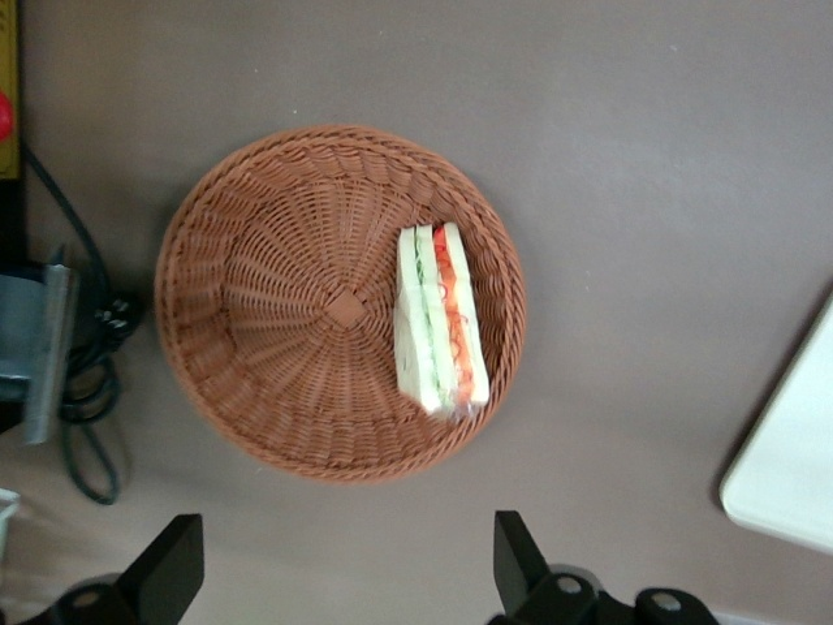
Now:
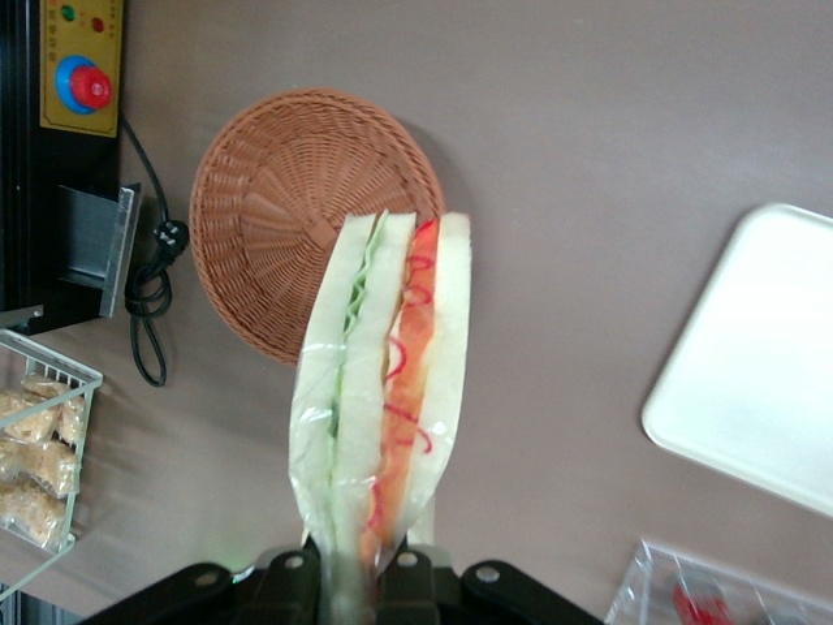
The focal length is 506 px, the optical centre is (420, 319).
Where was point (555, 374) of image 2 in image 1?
[625, 453]
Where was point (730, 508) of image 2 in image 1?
[804, 574]
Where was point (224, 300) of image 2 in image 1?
[213, 402]
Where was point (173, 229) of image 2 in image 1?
[122, 307]
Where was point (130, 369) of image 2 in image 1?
[62, 485]
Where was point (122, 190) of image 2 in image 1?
[49, 267]
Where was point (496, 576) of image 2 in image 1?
on the gripper
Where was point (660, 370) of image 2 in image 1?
[740, 441]
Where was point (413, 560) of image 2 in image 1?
on the gripper
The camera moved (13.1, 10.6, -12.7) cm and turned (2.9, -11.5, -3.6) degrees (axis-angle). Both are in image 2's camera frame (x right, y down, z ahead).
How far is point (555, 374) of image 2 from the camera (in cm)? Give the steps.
In image 1: (625, 453)
Lens distortion: small
Corrected for the turn = (625, 453) rotated by (-2.9, 11.5, 3.6) degrees = (749, 515)
Parallax in x = 749 - 555 = 194 px
Pixels from centre = 749 - 420 = 329 px
Depth = (focal length * move right - pixels from centre * move ahead) / parallax = (506 * 13.1 - 329 * (-12.7)) / 194 = (6628.6 - (-4178.3)) / 194 = 10806.9 / 194 = 55.7 cm
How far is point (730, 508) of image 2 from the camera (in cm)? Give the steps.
In image 1: (804, 574)
Lens distortion: small
Corrected for the turn = (804, 574) rotated by (-2.9, 11.5, 3.6) degrees = (990, 698)
Parallax in x = 990 - 730 = 260 px
Pixels from centre = 990 - 420 = 570 px
Depth = (focal length * move right - pixels from centre * move ahead) / parallax = (506 * 13.1 - 570 * (-12.7)) / 260 = (6628.6 - (-7239)) / 260 = 13867.6 / 260 = 53.3 cm
